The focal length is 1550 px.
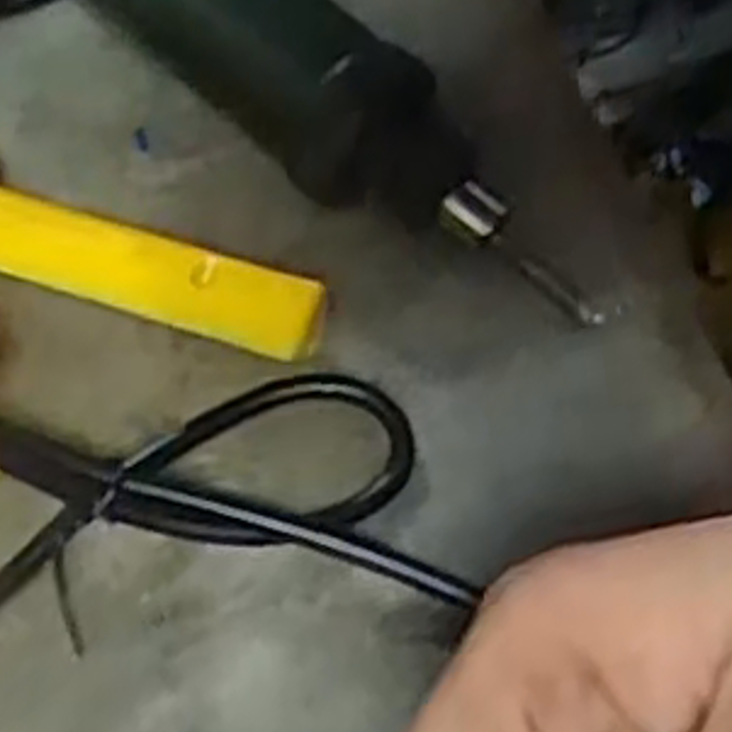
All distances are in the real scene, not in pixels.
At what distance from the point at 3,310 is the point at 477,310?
0.378 feet

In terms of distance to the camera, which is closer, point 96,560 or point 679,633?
point 679,633

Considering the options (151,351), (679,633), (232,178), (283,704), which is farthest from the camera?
(232,178)

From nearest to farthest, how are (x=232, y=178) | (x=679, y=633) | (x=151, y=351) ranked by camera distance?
1. (x=679, y=633)
2. (x=151, y=351)
3. (x=232, y=178)

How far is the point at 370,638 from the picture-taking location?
13.12 inches

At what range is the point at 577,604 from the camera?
221 mm

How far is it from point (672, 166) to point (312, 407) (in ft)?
3.37

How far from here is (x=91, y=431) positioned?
37.3 cm

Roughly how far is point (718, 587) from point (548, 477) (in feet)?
0.44

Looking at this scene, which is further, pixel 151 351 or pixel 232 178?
pixel 232 178

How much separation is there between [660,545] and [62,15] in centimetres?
27.9

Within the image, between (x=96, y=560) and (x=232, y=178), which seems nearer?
(x=96, y=560)

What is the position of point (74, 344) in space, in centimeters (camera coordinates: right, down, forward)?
(-7.1, -0.5, 37.4)

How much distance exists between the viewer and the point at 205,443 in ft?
1.18

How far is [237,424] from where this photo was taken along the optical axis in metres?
0.36

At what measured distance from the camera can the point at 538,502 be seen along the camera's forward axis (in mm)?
351

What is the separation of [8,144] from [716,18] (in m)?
1.12

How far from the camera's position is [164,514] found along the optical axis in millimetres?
338

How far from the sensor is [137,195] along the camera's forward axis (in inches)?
15.99

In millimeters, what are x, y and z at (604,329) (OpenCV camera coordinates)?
(57, -9, 370)

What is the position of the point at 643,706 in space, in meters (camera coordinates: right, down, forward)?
(0.038, 0.046, 0.215)

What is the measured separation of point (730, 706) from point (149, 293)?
0.18 m

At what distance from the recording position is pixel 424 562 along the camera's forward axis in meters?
0.34
